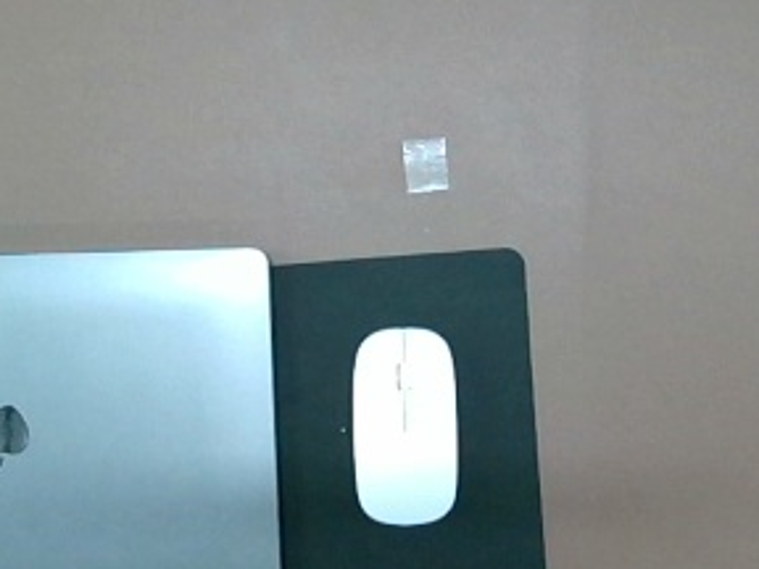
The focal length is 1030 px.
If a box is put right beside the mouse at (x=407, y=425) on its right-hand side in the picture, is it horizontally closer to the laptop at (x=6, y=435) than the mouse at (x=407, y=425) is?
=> no
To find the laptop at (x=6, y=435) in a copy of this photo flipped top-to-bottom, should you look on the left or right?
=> left
